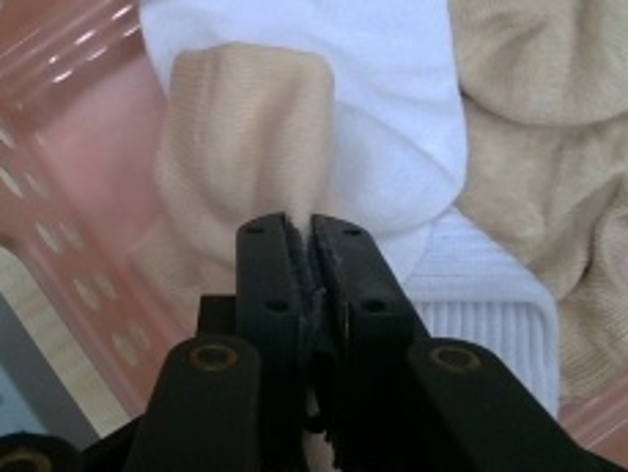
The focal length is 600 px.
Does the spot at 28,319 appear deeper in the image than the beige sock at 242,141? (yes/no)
Yes

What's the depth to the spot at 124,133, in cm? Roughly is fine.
16 centimeters

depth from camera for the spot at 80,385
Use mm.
165 millimeters

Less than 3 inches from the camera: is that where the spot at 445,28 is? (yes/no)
No

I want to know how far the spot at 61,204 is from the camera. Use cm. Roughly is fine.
15 centimeters

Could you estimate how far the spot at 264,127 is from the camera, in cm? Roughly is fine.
13 centimeters

